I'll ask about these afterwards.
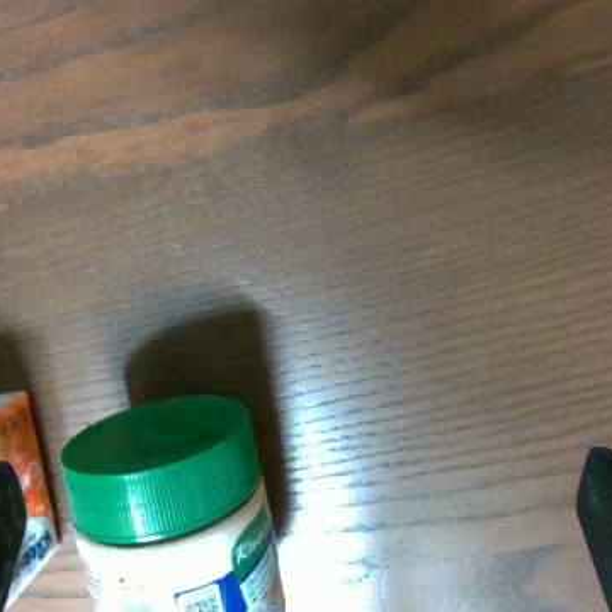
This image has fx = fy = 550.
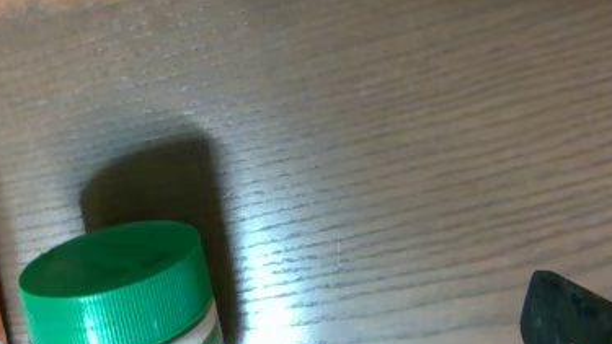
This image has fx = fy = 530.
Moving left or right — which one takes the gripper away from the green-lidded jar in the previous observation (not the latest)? Right.
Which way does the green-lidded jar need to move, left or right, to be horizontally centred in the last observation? Right.
